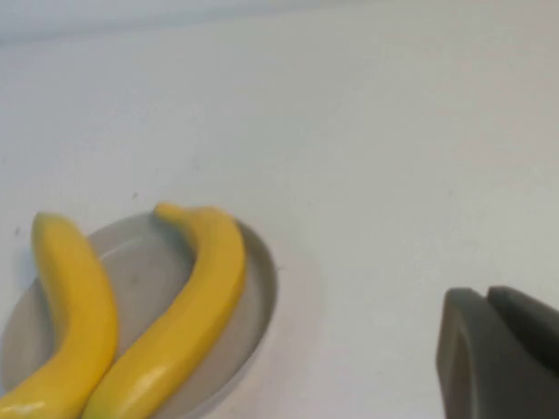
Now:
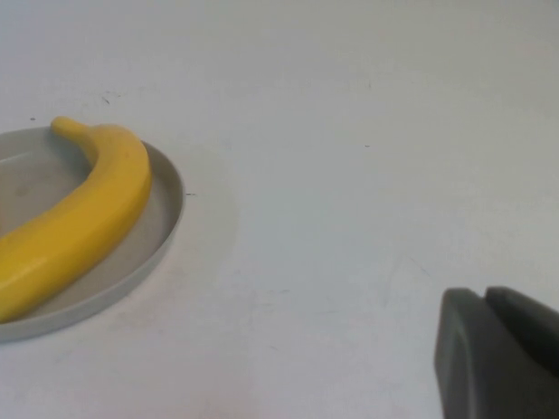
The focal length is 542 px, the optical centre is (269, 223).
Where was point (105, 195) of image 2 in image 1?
[209, 294]
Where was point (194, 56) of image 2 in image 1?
[273, 112]
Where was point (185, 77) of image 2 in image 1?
[267, 137]
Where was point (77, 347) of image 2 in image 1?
out of view
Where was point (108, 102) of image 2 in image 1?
[199, 174]
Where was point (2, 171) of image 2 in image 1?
[116, 258]
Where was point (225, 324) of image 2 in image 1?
[327, 411]
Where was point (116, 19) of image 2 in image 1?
[198, 79]
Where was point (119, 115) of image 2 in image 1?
[211, 187]
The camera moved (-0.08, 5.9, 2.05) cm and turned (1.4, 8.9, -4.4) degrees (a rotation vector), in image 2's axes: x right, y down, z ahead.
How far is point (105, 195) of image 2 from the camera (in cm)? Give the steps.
Same point in image 1: (209, 294)
Lens distortion: small
Without the rotation = (209, 294) rotated by (-1.4, -8.9, 4.4) degrees = (115, 302)
Shift in y = 302 - 195 = 107 px
Pixels from centre = 302 - 223 = 79 px
Depth = (focal length * move down - pixels from centre * move ahead) / shift = (542 * 5.9 - 79 * 2.05) / 107 = (3197.8 - 161.95) / 107 = 3035.85 / 107 = 28.4 cm
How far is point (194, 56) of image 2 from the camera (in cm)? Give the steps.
Same point in image 1: (273, 112)
Lens distortion: small
Without the rotation = (273, 112) rotated by (-1.4, -8.9, 4.4) degrees = (197, 122)
Shift in y = 122 - 56 = 66 px
Pixels from centre = 122 - 223 = -101 px
Depth = (focal length * move down - pixels from centre * move ahead) / shift = (542 * 5.9 - (-101) * 2.05) / 66 = (3197.8 - (-207.05)) / 66 = 3404.85 / 66 = 51.6 cm
